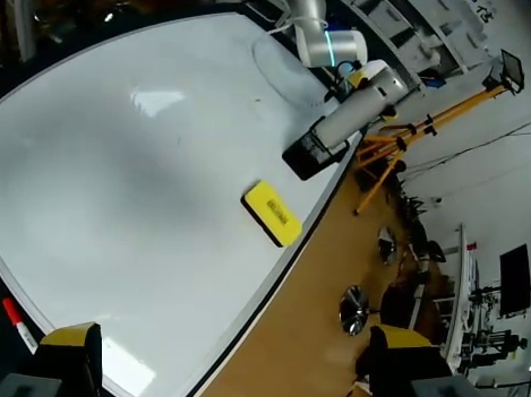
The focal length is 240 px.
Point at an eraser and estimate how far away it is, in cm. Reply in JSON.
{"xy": [272, 210], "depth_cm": 38.1}
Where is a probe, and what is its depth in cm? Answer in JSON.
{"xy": [357, 117], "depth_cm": 30.2}
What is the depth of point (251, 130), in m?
0.437
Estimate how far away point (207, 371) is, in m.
0.300
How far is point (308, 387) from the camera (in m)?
1.230
